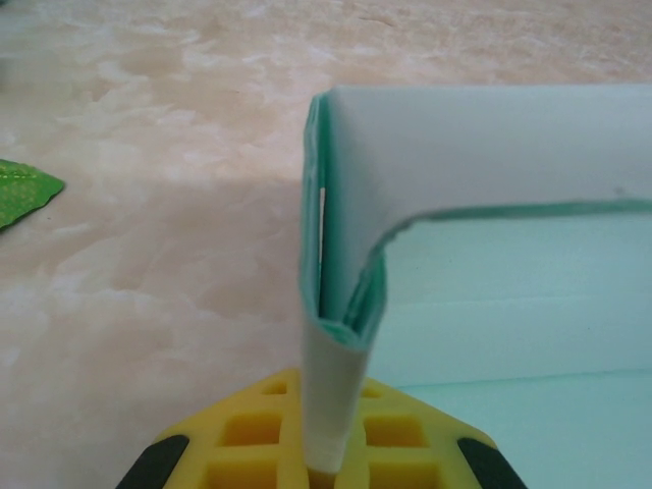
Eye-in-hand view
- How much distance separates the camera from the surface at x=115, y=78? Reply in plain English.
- The distance between the camera and the surface at x=115, y=78 comes out to 233 mm.
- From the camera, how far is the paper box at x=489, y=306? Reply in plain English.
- The paper box at x=489, y=306 sits 105 mm from the camera.
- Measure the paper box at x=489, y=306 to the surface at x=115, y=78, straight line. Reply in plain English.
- The surface at x=115, y=78 lies at a distance from the paper box at x=489, y=306 of about 238 mm.
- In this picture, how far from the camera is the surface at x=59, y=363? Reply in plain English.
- The estimated depth of the surface at x=59, y=363 from the camera is 134 mm.
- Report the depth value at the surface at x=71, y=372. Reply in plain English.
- The camera depth at the surface at x=71, y=372 is 133 mm.
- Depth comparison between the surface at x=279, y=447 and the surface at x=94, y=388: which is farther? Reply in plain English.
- Between the surface at x=279, y=447 and the surface at x=94, y=388, the more distant from the lens is the surface at x=94, y=388.
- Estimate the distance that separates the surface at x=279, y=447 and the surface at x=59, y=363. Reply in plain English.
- In the real scene, the surface at x=279, y=447 and the surface at x=59, y=363 are separated by 111 mm, point to point.
